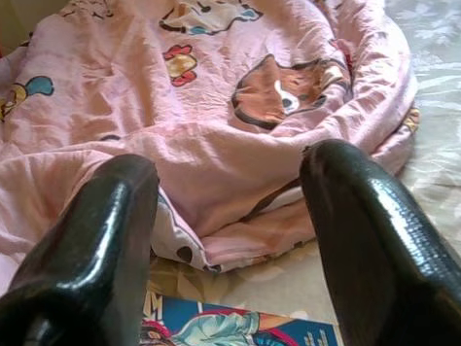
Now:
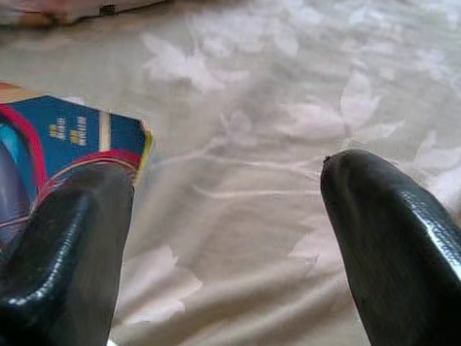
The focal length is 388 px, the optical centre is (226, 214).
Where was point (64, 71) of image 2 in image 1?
[288, 293]
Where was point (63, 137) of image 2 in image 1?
[314, 345]
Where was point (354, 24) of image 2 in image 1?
[459, 218]
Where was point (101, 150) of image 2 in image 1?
out of view
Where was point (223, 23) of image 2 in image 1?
hidden
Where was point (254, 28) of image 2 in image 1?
hidden
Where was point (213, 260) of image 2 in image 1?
out of view
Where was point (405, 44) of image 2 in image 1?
out of view
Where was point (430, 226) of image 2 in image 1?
on the gripper
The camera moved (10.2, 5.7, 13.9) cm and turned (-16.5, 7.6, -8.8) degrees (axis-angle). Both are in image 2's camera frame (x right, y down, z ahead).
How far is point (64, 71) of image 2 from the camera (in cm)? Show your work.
Match in image 1: (288, 293)
Lens distortion: small
Without the rotation = (288, 293) rotated by (16.5, -7.6, 8.8) degrees = (231, 185)
Parallax in x = 231 - 64 = 167 px
Pixels from centre = 231 - 226 = 5 px
Depth = (focal length · move right - pixels from centre · move ahead) / parallax = (388 · 10.2 - 5 · 13.9) / 167 = (3957.6 - 69.5) / 167 = 3888.1 / 167 = 23.3 cm
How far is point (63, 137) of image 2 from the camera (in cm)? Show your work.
Match in image 1: (314, 345)
Lens distortion: small
Without the rotation = (314, 345) rotated by (16.5, -7.6, 8.8) degrees = (247, 235)
Parallax in x = 247 - 63 = 184 px
Pixels from centre = 247 - 226 = 21 px
Depth = (focal length · move right - pixels from centre · move ahead) / parallax = (388 · 10.2 - 21 · 13.9) / 184 = (3957.6 - 291.9) / 184 = 3665.7 / 184 = 19.9 cm
